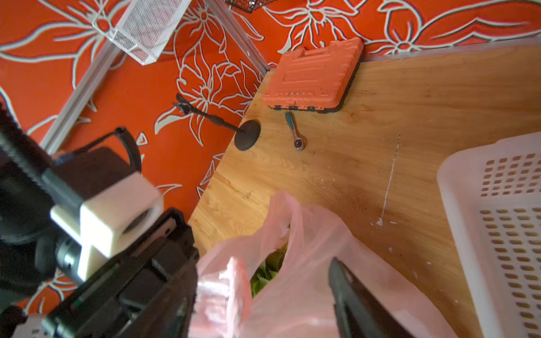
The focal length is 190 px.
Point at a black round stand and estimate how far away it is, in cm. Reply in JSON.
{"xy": [245, 139], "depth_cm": 68.3}
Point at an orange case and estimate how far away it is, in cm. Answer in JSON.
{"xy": [310, 81], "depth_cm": 52.7}
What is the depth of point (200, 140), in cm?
72.8
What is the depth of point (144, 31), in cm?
41.9
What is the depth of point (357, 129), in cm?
45.0
